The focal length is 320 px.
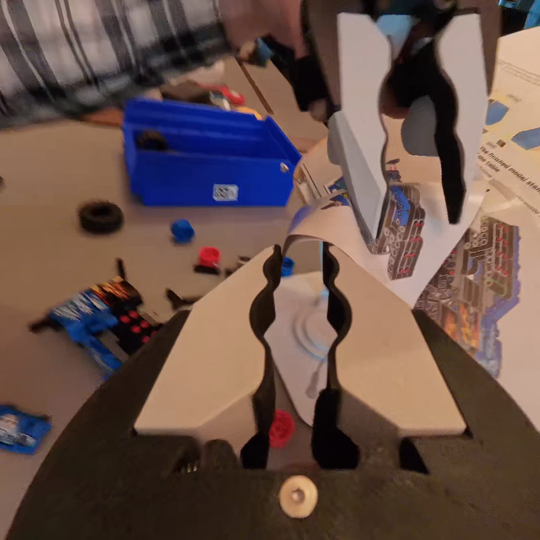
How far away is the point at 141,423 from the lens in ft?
0.216

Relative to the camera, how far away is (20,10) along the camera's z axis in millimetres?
221

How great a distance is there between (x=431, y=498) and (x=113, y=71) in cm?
29.8

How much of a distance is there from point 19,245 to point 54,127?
35.5 cm

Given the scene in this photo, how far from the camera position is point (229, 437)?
68 mm

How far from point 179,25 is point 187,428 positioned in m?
0.247

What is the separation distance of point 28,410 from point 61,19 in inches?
12.38

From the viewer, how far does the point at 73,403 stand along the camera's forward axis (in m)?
0.322

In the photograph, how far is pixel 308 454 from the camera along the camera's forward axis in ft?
1.043

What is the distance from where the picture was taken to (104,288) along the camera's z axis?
35.0 centimetres

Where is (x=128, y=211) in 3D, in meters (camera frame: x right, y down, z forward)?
(-0.223, -0.093, 0.546)

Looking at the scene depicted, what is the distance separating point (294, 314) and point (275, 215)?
0.247 metres

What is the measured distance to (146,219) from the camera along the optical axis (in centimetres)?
54.0

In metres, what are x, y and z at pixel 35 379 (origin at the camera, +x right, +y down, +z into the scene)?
(-0.224, 0.108, 0.333)

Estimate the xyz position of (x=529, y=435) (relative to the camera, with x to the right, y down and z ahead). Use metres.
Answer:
(0.051, 0.033, 0.056)

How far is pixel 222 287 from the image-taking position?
10.5 cm

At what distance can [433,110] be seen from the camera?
17.3 centimetres

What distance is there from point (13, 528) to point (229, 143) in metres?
0.743
